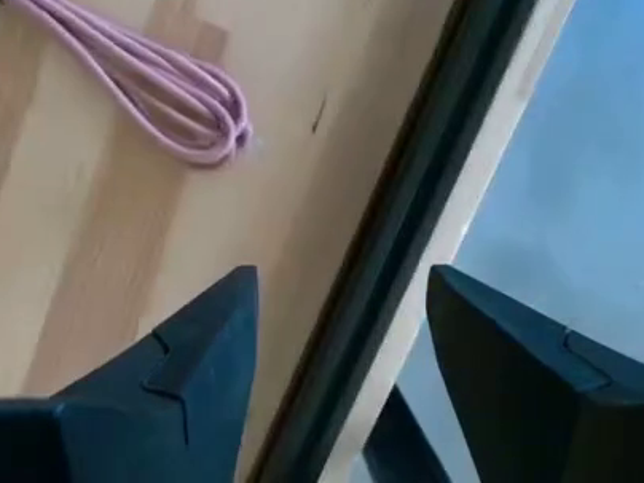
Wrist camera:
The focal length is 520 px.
[request] 6 cm forward along the gripper axis — would that still leave it short of the black rail @ x=420, y=228?
[reply] yes
[request] Looking at the gripper, is the black rail @ x=420, y=228 off to its left or its right?
[reply] right
